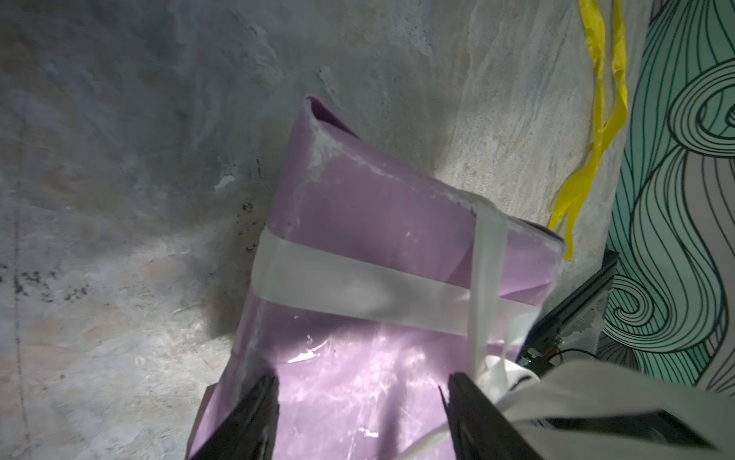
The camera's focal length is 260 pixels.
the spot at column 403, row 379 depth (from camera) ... 0.122 m.
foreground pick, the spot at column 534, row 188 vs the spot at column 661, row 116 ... The spot at column 534, row 188.
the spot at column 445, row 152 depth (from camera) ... 0.221 m.
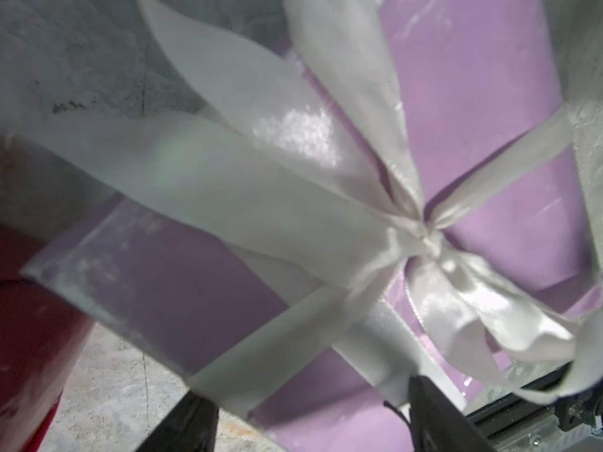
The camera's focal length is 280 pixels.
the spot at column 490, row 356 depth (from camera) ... 0.099 m.
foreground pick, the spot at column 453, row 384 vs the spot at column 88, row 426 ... The spot at column 453, row 384.
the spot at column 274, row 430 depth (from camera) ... 0.091 m.
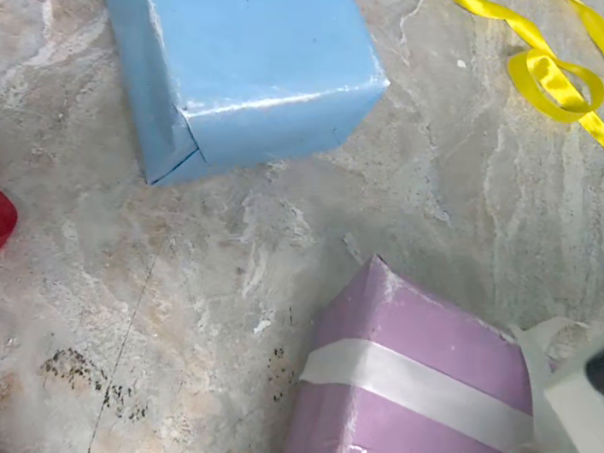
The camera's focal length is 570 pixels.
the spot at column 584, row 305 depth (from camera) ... 0.448 m.
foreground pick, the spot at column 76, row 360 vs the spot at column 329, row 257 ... The spot at column 76, row 360.
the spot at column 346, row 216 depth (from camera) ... 0.392 m.
